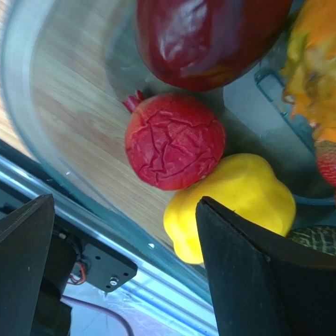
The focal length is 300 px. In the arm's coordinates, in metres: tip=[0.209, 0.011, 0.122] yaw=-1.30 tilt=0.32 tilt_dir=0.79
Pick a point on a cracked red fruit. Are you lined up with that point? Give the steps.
Cracked red fruit: at (174, 140)
Going straight down, the gripper lands at: (136, 148)
Gap right in the picture ≈ 0.023 m
Gap up in the picture ≈ 0.008 m
Picture right, in the arm's axes = (cos(yaw), sin(yaw)) = (cos(-1.30), sin(-1.30)) = (0.267, -0.964)
Picture up, in the arm's axes = (-sin(yaw), cos(yaw)) = (0.964, 0.267)
Move = gap right × picture right + gap up × picture up = 0.023 × (0.267, -0.964) + 0.008 × (0.964, 0.267) = (0.014, -0.020) m
Goal = tip + move = (0.209, 0.011) + (0.014, -0.020) = (0.223, -0.009) m
Length of the move = √(0.014² + (-0.020)²) = 0.024 m
Lined up (within 0.02 m)? 0.024 ≥ 0.02, so no
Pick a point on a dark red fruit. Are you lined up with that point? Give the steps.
Dark red fruit: at (207, 35)
Going straight down, the gripper lands at: (136, 148)
Gap right in the picture ≈ 0.033 m
Gap up in the picture ≈ 0.070 m
Picture right, in the arm's axes = (cos(yaw), sin(yaw)) = (cos(-1.30), sin(-1.30)) = (0.267, -0.964)
Picture up, in the arm's axes = (-sin(yaw), cos(yaw)) = (0.964, 0.267)
Move = gap right × picture right + gap up × picture up = 0.033 × (0.267, -0.964) + 0.070 × (0.964, 0.267) = (0.076, -0.013) m
Goal = tip + move = (0.209, 0.011) + (0.076, -0.013) = (0.285, -0.002) m
Length of the move = √(0.076² + (-0.013)²) = 0.077 m
Lined up (within 0.02 m)? 0.077 ≥ 0.02, so no
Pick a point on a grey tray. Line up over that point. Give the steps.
Grey tray: at (18, 91)
Going straight down, the gripper lands at: (136, 148)
Gap right in the picture ≈ -0.063 m
Gap up in the picture ≈ 0.040 m
Picture right, in the arm's axes = (cos(yaw), sin(yaw)) = (cos(-1.30), sin(-1.30)) = (0.267, -0.964)
Picture up, in the arm's axes = (-sin(yaw), cos(yaw)) = (0.964, 0.267)
Move = gap right × picture right + gap up × picture up = -0.063 × (0.267, -0.964) + 0.040 × (0.964, 0.267) = (0.022, 0.071) m
Goal = tip + move = (0.209, 0.011) + (0.022, 0.071) = (0.231, 0.082) m
Length of the move = √(0.022² + 0.071²) = 0.074 m
Already lined up (within 0.02 m)? 0.074 ≥ 0.02, so no
